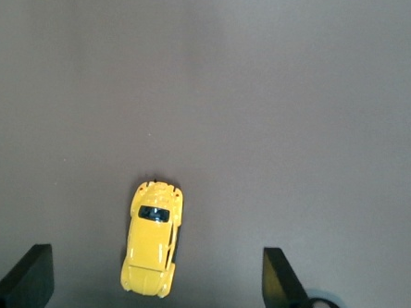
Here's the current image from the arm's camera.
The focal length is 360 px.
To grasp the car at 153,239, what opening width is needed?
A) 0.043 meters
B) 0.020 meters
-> A
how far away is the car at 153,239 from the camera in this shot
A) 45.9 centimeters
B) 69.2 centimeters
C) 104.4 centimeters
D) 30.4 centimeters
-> D
